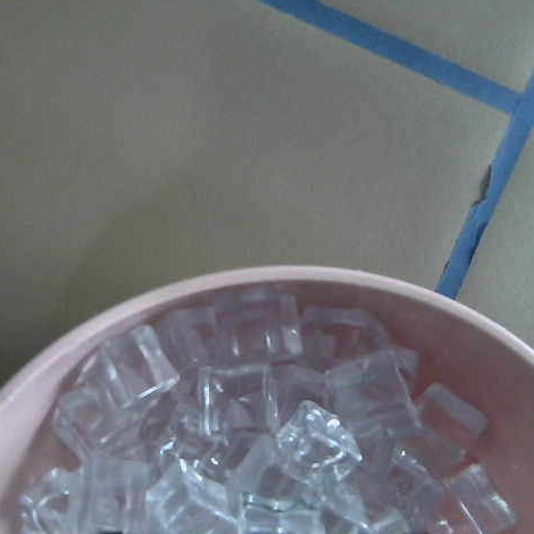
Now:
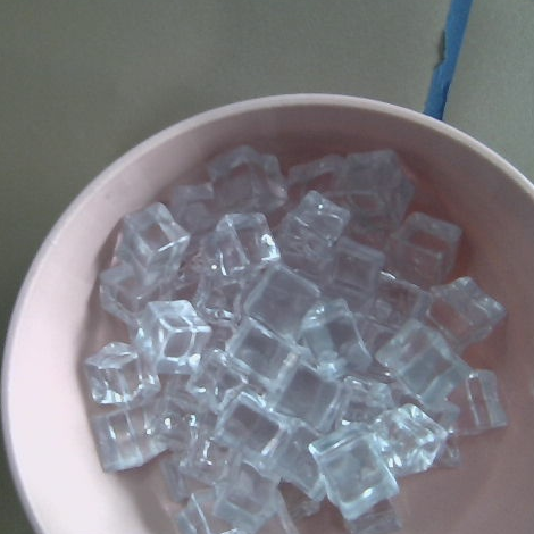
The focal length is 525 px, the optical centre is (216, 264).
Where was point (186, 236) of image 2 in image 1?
[173, 378]
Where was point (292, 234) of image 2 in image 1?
[297, 393]
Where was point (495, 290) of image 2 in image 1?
[510, 491]
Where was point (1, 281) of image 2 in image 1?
out of view
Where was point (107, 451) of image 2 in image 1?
out of view
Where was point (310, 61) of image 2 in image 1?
[341, 169]
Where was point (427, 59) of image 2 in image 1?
[467, 193]
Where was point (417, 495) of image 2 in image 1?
out of view
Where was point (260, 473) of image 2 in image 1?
out of view
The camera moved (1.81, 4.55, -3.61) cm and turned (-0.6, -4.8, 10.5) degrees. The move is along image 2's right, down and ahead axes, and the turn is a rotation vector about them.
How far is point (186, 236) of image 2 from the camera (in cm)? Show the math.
In image 1: (173, 378)
Lens distortion: small
With the camera's turn undone = (173, 378) rotated by (0.6, 4.8, -10.5) degrees = (238, 374)
Parallax in y = 374 - 236 = 138 px
Pixels from centre = 374 - 264 = 110 px
Depth = (focal length × move down - pixels from centre × move ahead) / parallax = (525 × 4.55 - 110 × (-3.61)) / 138 = (2388.75 - (-397.1)) / 138 = 2785.85 / 138 = 20.2 cm
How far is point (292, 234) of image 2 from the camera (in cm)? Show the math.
In image 1: (297, 393)
Lens distortion: small
With the camera's turn undone = (297, 393) rotated by (0.6, 4.8, -10.5) degrees = (364, 368)
Parallax in y = 368 - 234 = 134 px
Pixels from centre = 368 - 264 = 104 px
Depth = (focal length × move down - pixels from centre × move ahead) / parallax = (525 × 4.55 - 104 × (-3.61)) / 134 = (2388.75 - (-375.44)) / 134 = 2764.19 / 134 = 20.6 cm
